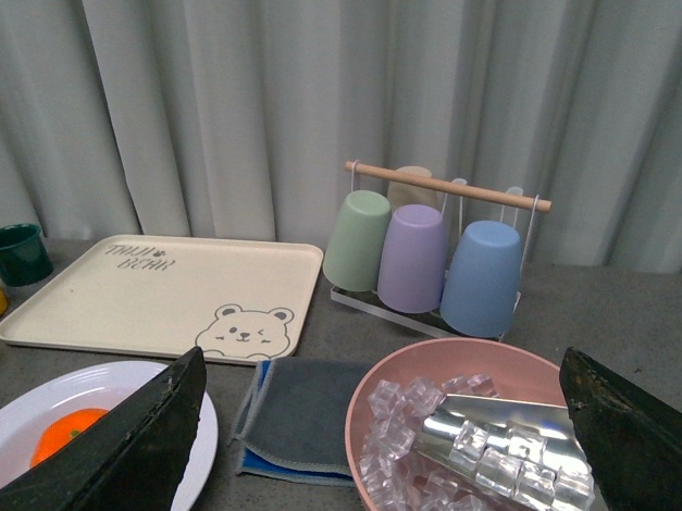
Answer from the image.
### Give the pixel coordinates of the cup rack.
(460, 189)

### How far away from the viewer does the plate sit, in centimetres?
40cm

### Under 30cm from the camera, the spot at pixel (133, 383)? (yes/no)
no

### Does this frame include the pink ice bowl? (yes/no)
yes

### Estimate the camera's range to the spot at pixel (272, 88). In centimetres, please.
61cm

